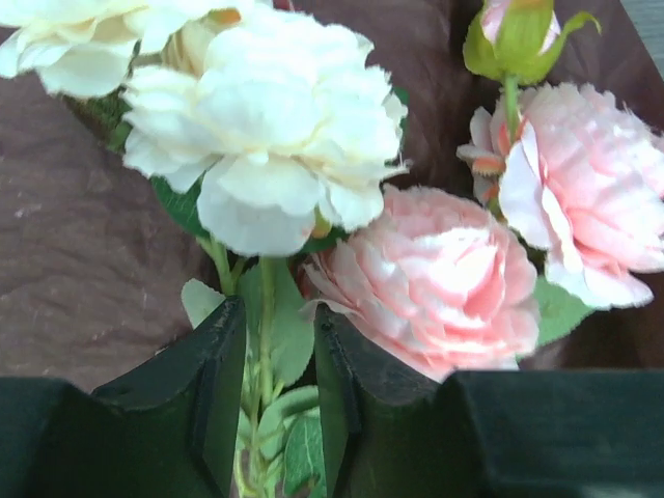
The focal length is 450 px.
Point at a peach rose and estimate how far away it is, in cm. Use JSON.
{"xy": [595, 171], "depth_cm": 12.3}
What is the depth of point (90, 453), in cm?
4.0
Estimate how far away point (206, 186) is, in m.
0.112
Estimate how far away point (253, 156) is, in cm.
10.8
